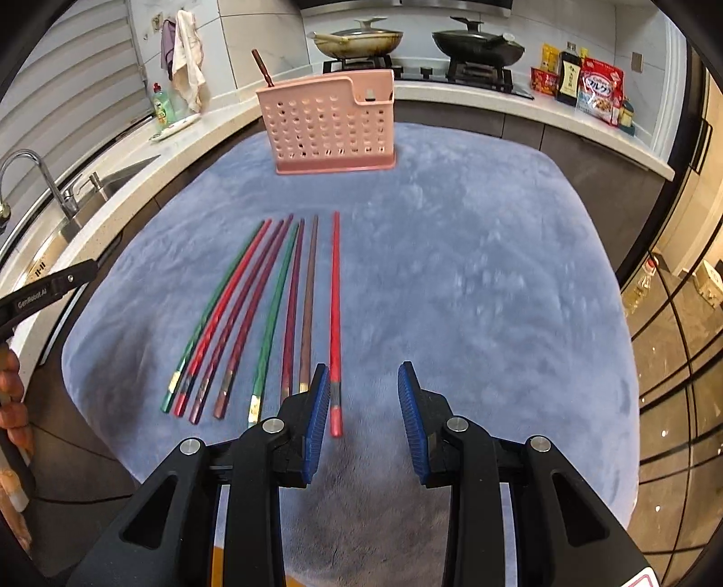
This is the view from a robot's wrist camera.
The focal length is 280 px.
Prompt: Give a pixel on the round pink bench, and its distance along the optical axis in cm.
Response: not in this picture

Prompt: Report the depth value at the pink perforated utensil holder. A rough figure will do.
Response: 32 centimetres

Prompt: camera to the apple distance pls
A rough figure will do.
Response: no apple in view

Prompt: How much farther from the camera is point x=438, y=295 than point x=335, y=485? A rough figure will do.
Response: 8 centimetres

